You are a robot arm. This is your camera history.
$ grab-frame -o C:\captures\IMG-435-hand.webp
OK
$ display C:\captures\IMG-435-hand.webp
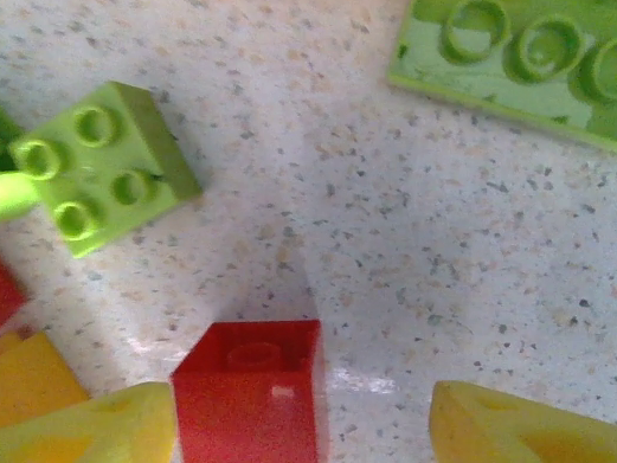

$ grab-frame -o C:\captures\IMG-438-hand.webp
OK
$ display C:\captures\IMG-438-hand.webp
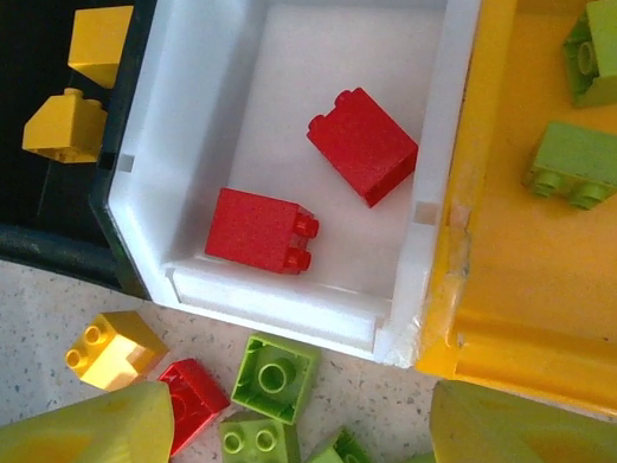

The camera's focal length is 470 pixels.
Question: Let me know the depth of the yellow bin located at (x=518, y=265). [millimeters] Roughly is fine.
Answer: 206mm

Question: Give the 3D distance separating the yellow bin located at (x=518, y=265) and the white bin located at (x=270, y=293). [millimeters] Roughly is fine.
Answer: 109mm

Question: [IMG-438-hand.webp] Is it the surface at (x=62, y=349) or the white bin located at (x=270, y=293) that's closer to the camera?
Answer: The white bin located at (x=270, y=293)

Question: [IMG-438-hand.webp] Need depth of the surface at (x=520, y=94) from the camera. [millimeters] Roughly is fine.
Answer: 215mm

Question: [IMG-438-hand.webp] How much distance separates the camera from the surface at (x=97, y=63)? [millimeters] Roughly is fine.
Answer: 239mm

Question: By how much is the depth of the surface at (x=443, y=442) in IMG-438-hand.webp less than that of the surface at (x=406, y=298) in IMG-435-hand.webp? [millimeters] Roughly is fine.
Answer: 38mm

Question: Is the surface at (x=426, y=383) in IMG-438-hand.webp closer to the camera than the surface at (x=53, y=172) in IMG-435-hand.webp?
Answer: No

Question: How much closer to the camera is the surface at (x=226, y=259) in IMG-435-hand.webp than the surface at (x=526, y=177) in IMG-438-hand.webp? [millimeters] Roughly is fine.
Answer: 70mm

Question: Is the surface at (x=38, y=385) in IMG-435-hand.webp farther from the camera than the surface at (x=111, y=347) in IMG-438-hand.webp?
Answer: No

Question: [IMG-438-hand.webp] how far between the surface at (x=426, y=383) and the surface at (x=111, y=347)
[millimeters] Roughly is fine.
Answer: 152mm

